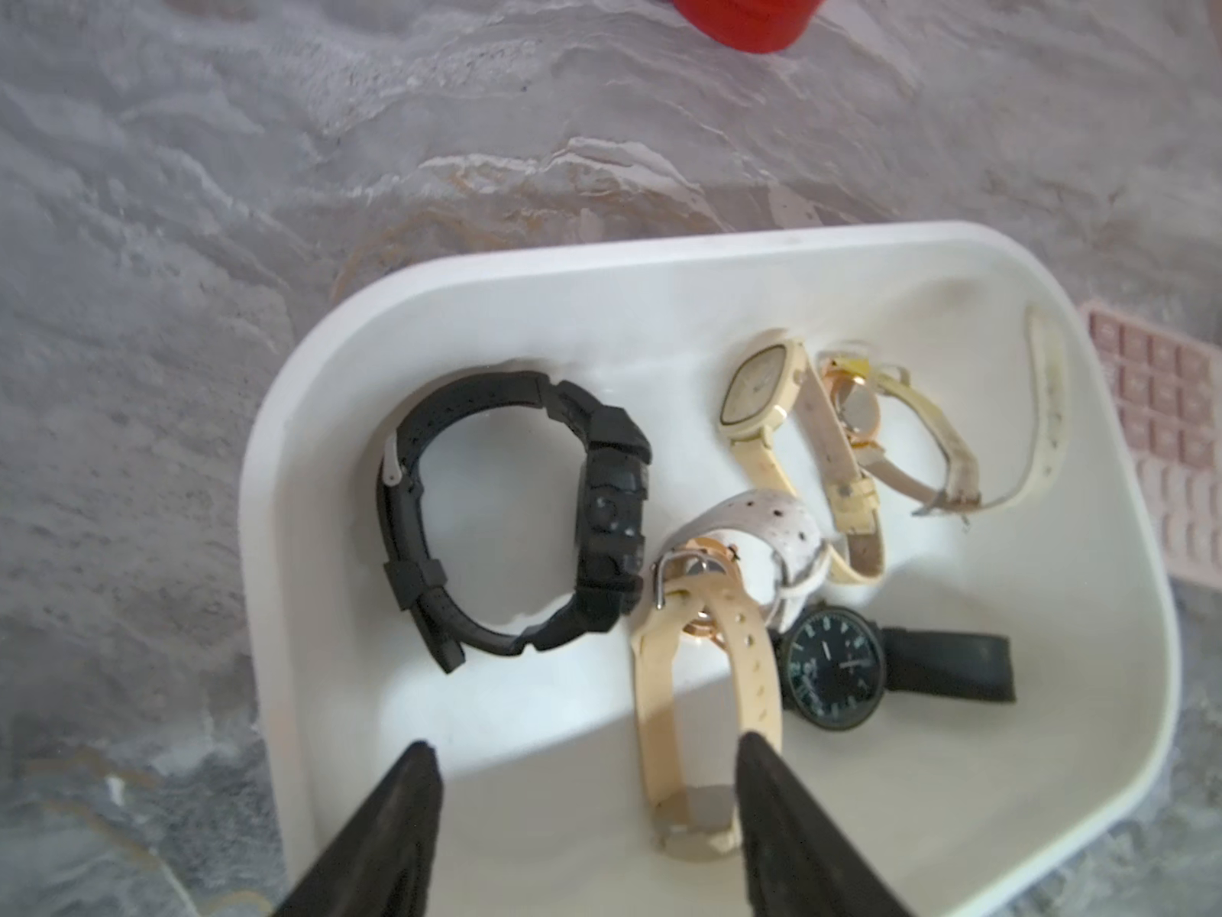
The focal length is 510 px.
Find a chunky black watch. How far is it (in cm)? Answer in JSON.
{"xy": [618, 450], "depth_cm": 13.0}
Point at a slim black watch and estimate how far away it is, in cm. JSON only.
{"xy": [847, 660], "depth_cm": 18.0}
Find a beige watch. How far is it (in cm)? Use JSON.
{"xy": [776, 387], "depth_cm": 16.6}
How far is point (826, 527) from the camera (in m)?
0.195
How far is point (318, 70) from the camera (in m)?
0.168
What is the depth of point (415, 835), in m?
0.080
